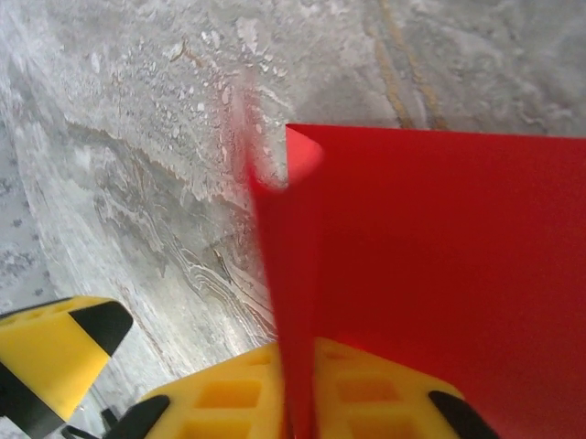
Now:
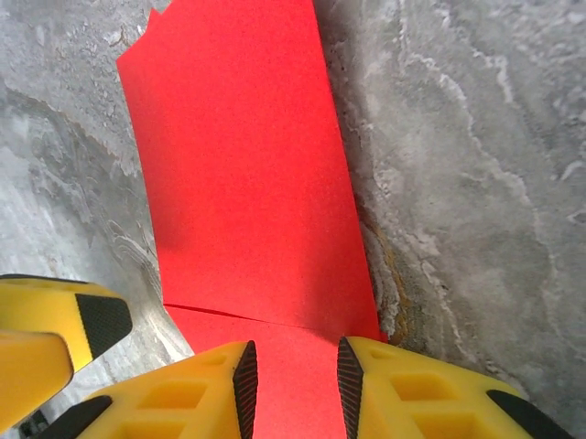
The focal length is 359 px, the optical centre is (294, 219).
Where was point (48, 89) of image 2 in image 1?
[107, 117]
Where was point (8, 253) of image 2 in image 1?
[81, 281]
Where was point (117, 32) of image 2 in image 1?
[178, 44]
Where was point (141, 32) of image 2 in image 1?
[207, 39]
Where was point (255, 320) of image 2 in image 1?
hidden
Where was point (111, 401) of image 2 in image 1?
on the gripper
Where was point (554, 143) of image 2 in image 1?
out of view
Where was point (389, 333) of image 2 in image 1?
moved
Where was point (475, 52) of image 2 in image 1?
out of view
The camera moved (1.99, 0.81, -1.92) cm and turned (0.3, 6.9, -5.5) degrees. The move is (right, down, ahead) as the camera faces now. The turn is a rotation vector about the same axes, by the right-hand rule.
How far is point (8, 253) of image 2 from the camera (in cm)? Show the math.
Match in image 1: (81, 281)
Lens distortion: small
Corrected for the turn = (81, 281) rotated by (-0.3, -6.9, 5.5) degrees = (12, 264)
Disparity in y = 264 − 253 = 11 px
Pixels from centre = 264 − 219 = 45 px
Depth = (focal length × move down − pixels from centre × move ahead) / disparity = (359 × 0.81 − 45 × (-1.92)) / 11 = (290.79 − (-86.4)) / 11 = 377.19 / 11 = 34.3 cm
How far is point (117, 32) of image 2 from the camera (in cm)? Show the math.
Match in image 1: (178, 44)
Lens distortion: small
Corrected for the turn = (178, 44) rotated by (-0.3, -6.9, 5.5) degrees = (147, 26)
Disparity in x = 147 − 117 = 30 px
Pixels from centre = 147 − 294 = -147 px
Depth = (focal length × move right − pixels from centre × move ahead) / disparity = (359 × 1.99 − (-147) × (-1.92)) / 30 = (714.41 − 282.24) / 30 = 432.17 / 30 = 14.4 cm
